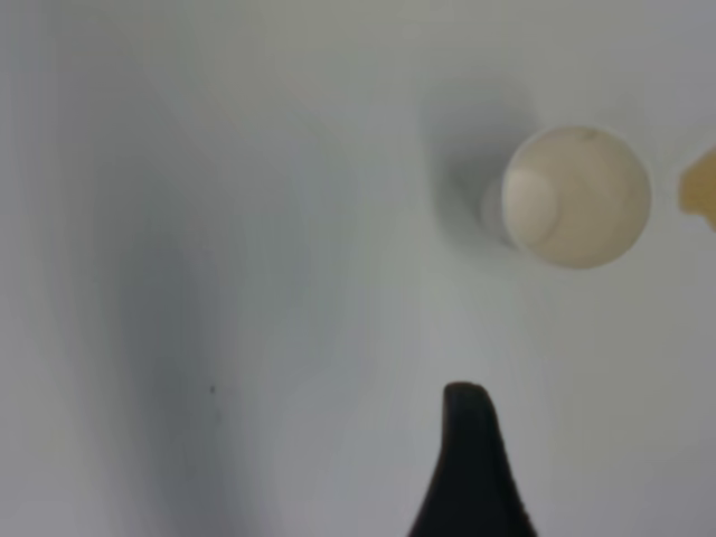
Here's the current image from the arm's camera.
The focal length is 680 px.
**Question:** what's the real distance point <360, 298> to point <458, 102>
(Unit: cm) Digits only.
**Answer:** 17

**Question:** what is distance of the cup to the camera
(Unit: cm) Digits only.
**Answer:** 50

